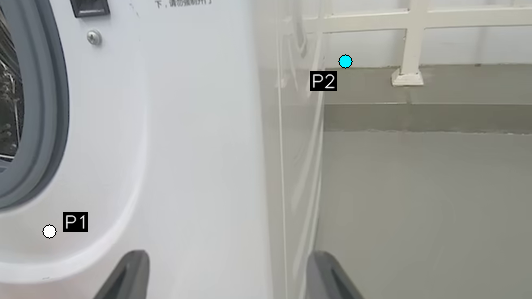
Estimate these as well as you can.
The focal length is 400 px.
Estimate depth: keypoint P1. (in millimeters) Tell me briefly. About 315mm from the camera.
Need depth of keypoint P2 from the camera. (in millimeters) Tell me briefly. I'd say 1008mm.
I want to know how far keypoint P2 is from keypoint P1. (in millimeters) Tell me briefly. Around 833mm, point to point.
